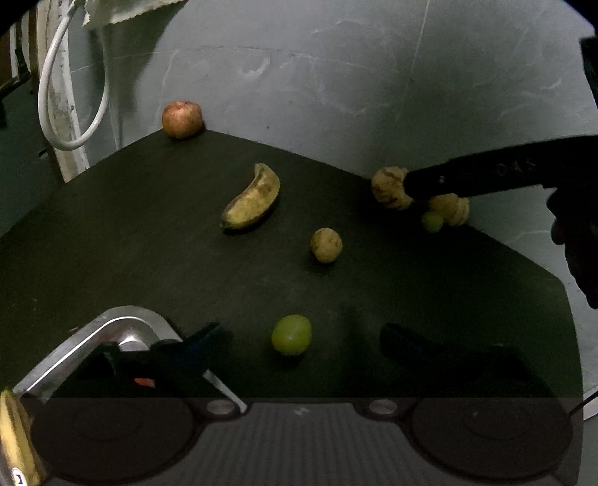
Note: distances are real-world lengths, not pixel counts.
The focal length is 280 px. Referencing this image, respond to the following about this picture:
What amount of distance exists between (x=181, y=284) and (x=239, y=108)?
0.290 metres

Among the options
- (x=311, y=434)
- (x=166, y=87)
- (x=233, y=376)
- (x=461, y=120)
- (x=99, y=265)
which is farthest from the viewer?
(x=166, y=87)

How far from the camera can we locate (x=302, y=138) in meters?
0.357

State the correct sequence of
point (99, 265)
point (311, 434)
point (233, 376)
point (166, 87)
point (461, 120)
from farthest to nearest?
point (166, 87) → point (461, 120) → point (99, 265) → point (233, 376) → point (311, 434)

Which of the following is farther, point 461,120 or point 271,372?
point 461,120

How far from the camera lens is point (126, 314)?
0.522 feet

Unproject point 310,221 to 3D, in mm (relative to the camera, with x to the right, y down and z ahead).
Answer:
(7, -38, 275)

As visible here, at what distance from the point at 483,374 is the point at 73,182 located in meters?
0.446

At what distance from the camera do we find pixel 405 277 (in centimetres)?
24.1

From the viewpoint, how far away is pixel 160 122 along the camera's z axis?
437mm

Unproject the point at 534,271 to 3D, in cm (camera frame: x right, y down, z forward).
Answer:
(31.7, 1.8, 28.3)

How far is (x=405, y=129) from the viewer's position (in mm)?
290

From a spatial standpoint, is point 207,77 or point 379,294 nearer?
point 379,294

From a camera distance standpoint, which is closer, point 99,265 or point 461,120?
point 99,265

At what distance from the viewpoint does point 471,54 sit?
0.634ft

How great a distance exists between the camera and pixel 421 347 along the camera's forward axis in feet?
0.336

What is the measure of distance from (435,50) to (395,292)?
0.262 meters

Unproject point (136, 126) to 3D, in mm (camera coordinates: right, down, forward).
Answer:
(-359, -285, 468)

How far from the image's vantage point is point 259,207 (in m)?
0.243

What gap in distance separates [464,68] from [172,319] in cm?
36.7

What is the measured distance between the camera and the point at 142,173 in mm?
299

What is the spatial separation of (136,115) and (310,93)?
394mm

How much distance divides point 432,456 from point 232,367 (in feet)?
0.487
